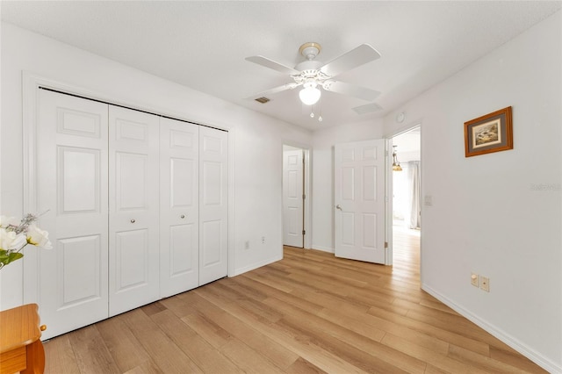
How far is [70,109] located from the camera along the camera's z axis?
1.96 m

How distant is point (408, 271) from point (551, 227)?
6.78ft

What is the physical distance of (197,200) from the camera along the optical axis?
9.32ft

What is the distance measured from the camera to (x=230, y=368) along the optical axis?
157cm

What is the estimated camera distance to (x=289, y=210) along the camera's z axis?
4.95m

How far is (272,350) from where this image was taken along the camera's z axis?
1.74 meters

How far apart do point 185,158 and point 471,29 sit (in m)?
2.92

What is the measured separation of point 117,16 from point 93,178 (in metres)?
1.35

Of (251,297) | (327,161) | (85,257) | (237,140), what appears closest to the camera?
(85,257)

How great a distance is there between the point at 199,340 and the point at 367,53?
2442mm

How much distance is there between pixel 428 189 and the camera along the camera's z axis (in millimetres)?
2795

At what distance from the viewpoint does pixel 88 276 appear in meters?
2.05

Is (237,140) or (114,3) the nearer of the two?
(114,3)

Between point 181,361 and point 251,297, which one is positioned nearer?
point 181,361

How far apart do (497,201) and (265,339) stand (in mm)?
2296

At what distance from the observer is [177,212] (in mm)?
2664

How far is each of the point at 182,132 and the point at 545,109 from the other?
3256mm

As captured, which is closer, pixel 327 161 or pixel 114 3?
pixel 114 3

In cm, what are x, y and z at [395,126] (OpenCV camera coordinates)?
(175, -92, 345)

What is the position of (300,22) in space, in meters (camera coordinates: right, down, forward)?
(0.14, -1.19, 1.63)

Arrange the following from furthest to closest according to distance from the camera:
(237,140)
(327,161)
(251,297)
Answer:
1. (327,161)
2. (237,140)
3. (251,297)

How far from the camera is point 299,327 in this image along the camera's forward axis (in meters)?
2.02

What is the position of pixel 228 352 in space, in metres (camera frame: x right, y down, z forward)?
(-0.40, 1.26, 1.72)
